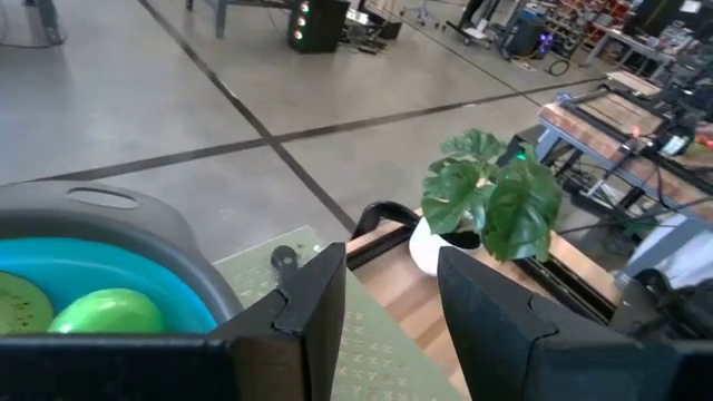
Taking 1.2 meters as the threshold, is point x=218, y=94 beyond it from the camera?
A) Yes B) No
A)
What's the z-distance of point x=347, y=311 from the camera?
A) 0.43 meters B) 0.95 meters C) 0.64 meters D) 0.29 meters
D)
camera to point x=111, y=320 distance pls
A) 1.24 meters B) 0.63 meters C) 0.16 meters D) 0.32 meters
C)
How much greater is the camera distance to point x=281, y=39 than to point x=46, y=86?
A) 0.48 meters B) 1.56 meters C) 0.86 meters
B)
